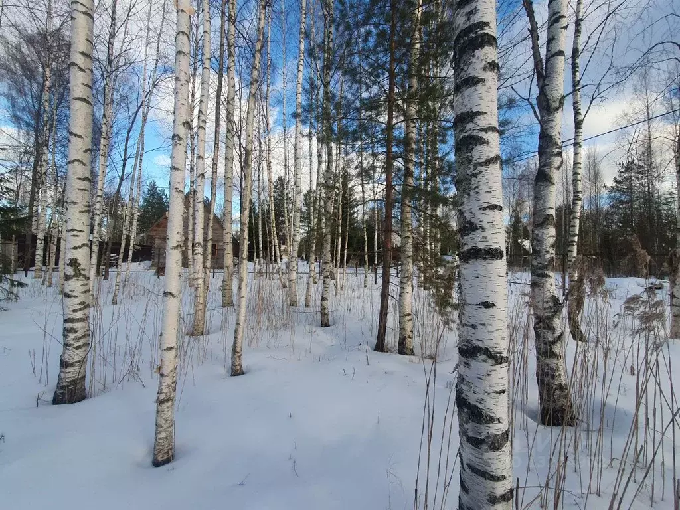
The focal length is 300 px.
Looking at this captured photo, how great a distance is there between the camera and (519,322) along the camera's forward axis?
3.97 meters

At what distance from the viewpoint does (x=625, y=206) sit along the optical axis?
21.9 metres

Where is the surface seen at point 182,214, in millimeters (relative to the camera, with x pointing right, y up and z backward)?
(-1080, 280, -2045)

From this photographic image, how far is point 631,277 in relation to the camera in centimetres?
1323

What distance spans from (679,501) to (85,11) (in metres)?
5.26

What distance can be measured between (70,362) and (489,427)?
3.46 m

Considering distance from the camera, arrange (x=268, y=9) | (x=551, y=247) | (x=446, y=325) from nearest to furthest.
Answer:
(x=551, y=247) → (x=446, y=325) → (x=268, y=9)

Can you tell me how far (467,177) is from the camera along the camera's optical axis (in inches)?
46.4

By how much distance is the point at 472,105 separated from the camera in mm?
1174

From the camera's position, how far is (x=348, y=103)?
4.44 meters

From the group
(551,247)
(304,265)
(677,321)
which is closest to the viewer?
(551,247)

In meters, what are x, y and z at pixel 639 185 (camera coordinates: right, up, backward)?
(21.34, 4.95, -21.31)

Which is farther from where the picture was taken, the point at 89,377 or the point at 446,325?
the point at 446,325

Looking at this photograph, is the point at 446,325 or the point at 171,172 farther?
the point at 446,325

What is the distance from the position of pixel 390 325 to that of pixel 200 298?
348 cm

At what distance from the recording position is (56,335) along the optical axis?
15.2 feet

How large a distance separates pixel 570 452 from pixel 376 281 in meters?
8.98

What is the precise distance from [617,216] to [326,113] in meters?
28.3

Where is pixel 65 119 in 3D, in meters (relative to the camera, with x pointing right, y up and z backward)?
(-11.10, 5.49, -12.08)

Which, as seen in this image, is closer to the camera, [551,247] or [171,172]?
[171,172]

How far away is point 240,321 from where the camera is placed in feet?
10.8

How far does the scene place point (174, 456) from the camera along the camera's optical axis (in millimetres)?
2111

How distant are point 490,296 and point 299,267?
22.9 meters
